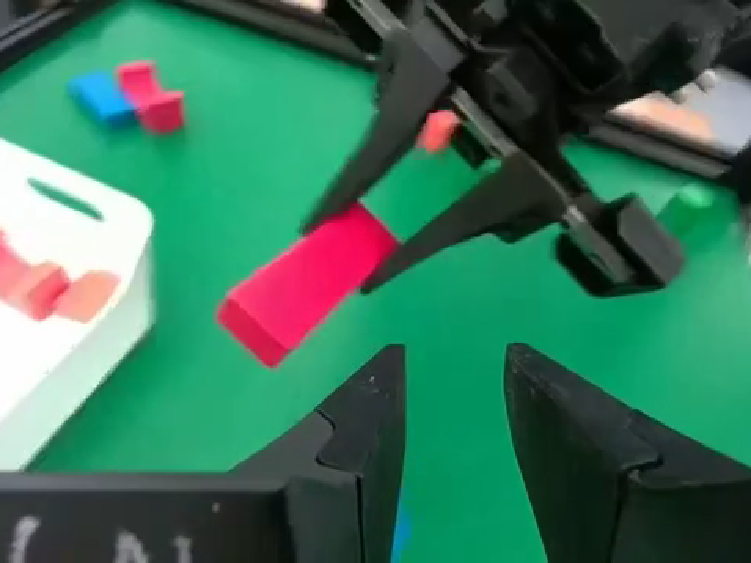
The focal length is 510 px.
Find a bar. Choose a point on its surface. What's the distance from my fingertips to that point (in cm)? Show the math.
Where the fingertips would meet: pixel (452, 374), depth ≈ 11.0 cm
Bar: pixel (310, 283), depth ≈ 16.0 cm
Forward = object depth - fingertip depth = 16.0 - 11.0 = 5.0 cm
Right of the fingertips ≈ -4.0 cm
Down from the fingertips ≈ -1.9 cm
Total distance = √(forward² + right² + down²) = √(5.0² + (-4.0)² + (-1.9)²) = 6.7 cm
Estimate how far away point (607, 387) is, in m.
0.371
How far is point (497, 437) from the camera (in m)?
0.328
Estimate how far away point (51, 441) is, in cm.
27.0
